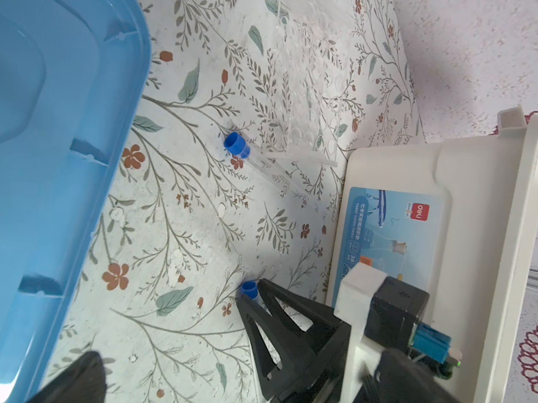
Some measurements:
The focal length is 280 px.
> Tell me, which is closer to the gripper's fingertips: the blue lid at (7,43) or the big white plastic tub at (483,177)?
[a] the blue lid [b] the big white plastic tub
a
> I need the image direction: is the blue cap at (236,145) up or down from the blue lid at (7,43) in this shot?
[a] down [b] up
a
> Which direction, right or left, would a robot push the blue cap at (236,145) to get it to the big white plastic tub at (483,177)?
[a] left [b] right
b
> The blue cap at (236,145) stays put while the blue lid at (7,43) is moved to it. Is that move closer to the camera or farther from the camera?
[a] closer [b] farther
b
